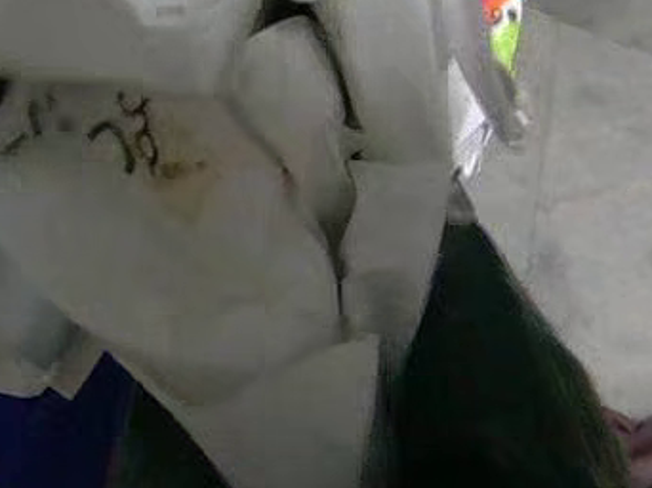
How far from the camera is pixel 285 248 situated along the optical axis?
6.0 centimetres

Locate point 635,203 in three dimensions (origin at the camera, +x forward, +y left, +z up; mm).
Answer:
(680, -261, 36)

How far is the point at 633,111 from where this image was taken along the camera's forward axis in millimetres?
687

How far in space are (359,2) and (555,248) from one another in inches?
25.20

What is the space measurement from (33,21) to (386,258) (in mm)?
34

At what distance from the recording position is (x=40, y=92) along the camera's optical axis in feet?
0.19

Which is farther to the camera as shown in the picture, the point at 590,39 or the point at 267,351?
the point at 590,39

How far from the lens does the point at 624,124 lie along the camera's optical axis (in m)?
0.69

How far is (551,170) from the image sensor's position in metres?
0.68

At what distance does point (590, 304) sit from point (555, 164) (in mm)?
119

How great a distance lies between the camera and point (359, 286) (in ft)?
0.21

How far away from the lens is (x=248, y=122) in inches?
2.37

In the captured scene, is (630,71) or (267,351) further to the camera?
(630,71)

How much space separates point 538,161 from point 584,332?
0.15 m

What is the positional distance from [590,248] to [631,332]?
0.07 m

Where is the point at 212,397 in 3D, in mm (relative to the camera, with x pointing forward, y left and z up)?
(59, 9, -11)

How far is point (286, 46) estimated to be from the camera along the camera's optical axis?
61 millimetres

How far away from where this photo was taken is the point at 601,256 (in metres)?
0.68

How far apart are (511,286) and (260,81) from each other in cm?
2.7

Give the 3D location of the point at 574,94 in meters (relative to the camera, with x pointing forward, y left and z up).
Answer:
(0.687, -0.216, 0.131)
